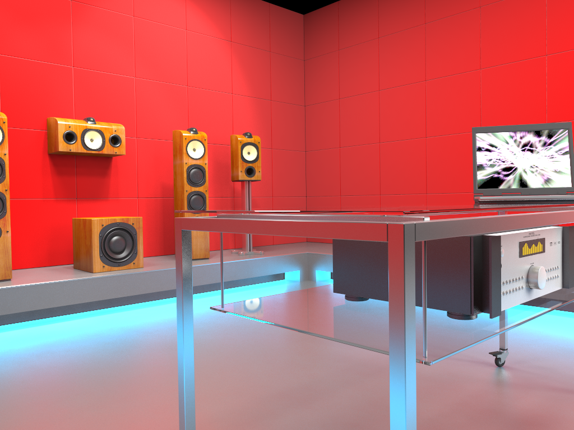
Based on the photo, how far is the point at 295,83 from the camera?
5372 mm

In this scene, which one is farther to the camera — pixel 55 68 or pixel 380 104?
pixel 380 104

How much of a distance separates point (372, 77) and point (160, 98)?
2.02 m

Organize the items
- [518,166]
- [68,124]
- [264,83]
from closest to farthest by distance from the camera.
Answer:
1. [518,166]
2. [68,124]
3. [264,83]

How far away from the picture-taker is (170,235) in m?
4.35

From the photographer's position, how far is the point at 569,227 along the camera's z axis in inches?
44.4

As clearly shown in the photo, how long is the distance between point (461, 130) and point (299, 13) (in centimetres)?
236

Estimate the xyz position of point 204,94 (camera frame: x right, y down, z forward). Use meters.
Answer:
(-0.76, -1.11, 4.58)

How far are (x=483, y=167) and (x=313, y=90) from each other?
3.75 m

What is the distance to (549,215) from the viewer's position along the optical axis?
3.14ft

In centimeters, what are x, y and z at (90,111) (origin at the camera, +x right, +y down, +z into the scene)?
(-153, -81, 386)

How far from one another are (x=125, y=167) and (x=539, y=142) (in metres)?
3.18

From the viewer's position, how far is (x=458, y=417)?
1.60m

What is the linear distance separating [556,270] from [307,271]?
3.34 m

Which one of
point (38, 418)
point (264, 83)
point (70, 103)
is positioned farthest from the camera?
point (264, 83)

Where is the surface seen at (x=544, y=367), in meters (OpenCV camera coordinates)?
(1.07, 0.63, 2.06)

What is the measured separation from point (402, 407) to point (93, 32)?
4006 mm

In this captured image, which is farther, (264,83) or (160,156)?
(264,83)

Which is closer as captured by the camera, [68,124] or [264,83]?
[68,124]

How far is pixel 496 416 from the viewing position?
5.25ft

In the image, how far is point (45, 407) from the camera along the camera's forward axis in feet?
5.66

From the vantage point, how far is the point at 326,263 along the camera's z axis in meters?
4.24

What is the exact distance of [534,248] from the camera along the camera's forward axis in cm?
102
